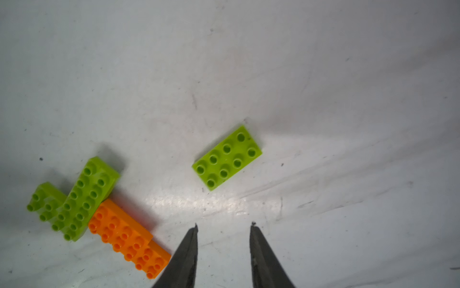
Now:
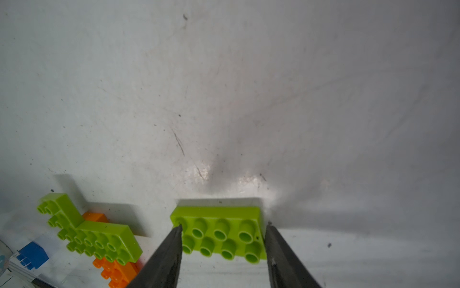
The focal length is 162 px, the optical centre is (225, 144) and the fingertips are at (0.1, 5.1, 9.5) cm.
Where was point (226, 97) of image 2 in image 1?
[229, 72]
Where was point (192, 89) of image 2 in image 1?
[210, 67]
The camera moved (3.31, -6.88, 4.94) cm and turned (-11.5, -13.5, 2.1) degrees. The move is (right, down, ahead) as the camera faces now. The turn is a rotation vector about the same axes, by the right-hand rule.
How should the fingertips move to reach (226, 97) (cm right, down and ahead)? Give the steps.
Match in image 1: (229, 72)
Lens distortion: small, but non-square pixels can throw off triangulation
Depth by eye ≈ 8.0 cm
Right of the camera ≈ 0.0 cm
Down from the camera ≈ -2.1 cm
From the fingertips = (right, down, depth) - fingertips = (0.0, -2.1, 8.0) - (0.1, 5.1, 9.5) = (-0.1, -7.2, -1.5) cm
Between the fingers? no
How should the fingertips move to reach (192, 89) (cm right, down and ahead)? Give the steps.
Match in image 1: (210, 67)
Lens distortion: small, but non-square pixels can throw off triangulation
Depth by eye ≈ 8.4 cm
Right of the camera ≈ -1.7 cm
Down from the camera ≈ -2.6 cm
From the fingertips = (right, down, depth) - fingertips = (-1.7, -2.6, 8.4) - (0.1, 5.1, 9.5) = (-1.8, -7.7, -1.1) cm
Between the fingers? no
